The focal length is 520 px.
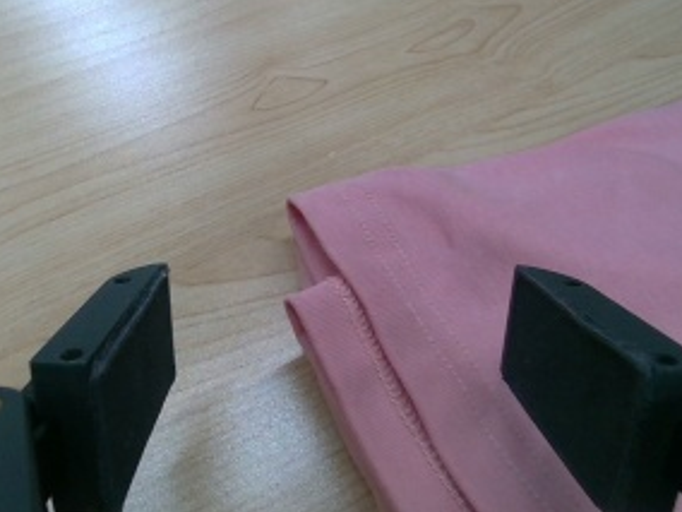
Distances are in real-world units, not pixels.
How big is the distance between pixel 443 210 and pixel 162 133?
101 mm

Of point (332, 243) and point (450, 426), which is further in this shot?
point (332, 243)

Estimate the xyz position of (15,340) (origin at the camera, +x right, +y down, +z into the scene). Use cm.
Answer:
(-8.6, 2.2, 12.9)

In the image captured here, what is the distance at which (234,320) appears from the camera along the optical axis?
0.139m

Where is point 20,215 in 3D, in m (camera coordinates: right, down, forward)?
(-0.098, -0.013, 0.151)

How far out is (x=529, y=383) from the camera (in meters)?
0.091

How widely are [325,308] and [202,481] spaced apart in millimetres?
49

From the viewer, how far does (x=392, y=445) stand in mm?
102

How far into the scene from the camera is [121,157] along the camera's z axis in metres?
0.168

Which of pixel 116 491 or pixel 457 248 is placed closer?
pixel 116 491

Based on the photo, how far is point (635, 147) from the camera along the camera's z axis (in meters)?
0.162

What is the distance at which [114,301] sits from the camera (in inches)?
3.16

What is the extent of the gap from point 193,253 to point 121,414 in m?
0.082

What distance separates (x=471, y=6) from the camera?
23.1 centimetres

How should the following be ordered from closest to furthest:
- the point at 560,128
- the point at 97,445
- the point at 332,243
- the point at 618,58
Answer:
the point at 97,445, the point at 332,243, the point at 560,128, the point at 618,58

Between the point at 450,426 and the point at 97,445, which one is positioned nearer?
the point at 97,445

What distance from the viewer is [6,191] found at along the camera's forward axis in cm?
15.6

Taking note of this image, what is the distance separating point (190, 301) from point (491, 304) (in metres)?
0.078

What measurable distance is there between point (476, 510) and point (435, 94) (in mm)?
147

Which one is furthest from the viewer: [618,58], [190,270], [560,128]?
[618,58]

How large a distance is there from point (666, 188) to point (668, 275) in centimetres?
5.1

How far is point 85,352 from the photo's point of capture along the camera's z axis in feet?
0.214

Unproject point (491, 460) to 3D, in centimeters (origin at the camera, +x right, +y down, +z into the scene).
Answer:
(2.8, 3.9, 10.0)
